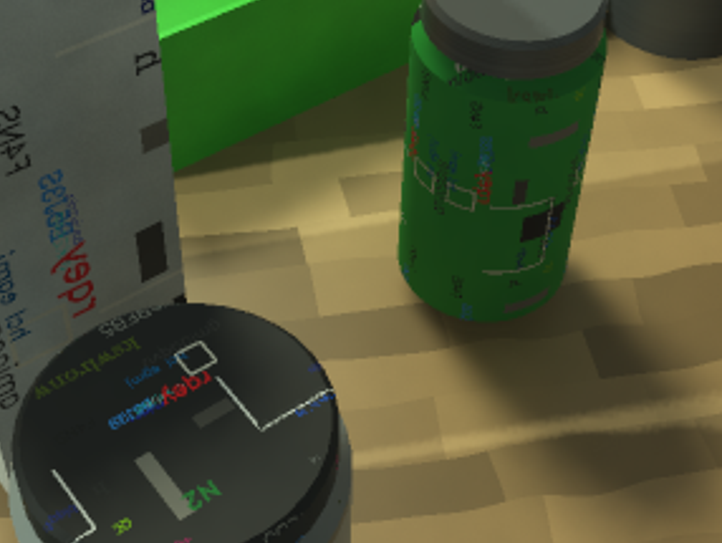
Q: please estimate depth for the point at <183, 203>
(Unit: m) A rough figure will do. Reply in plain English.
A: The photo places the point at <183, 203> at a depth of 0.54 metres.
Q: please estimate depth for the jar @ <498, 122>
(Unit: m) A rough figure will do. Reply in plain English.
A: The photo places the jar @ <498, 122> at a depth of 0.43 metres.
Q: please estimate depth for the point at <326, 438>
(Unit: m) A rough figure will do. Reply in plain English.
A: The photo places the point at <326, 438> at a depth of 0.36 metres.
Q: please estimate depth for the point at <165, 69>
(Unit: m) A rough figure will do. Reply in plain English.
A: The photo places the point at <165, 69> at a depth of 0.51 metres.
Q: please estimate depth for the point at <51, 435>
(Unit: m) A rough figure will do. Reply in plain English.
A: The photo places the point at <51, 435> at a depth of 0.36 metres.
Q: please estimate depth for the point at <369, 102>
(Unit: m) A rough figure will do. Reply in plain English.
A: The photo places the point at <369, 102> at a depth of 0.58 metres.
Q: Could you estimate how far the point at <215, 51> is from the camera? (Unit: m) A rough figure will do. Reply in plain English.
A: From the lens, the point at <215, 51> is about 0.52 metres away.
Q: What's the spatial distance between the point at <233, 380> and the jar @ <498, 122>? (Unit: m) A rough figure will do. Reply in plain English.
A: The Euclidean distance from the point at <233, 380> to the jar @ <498, 122> measures 0.12 metres.
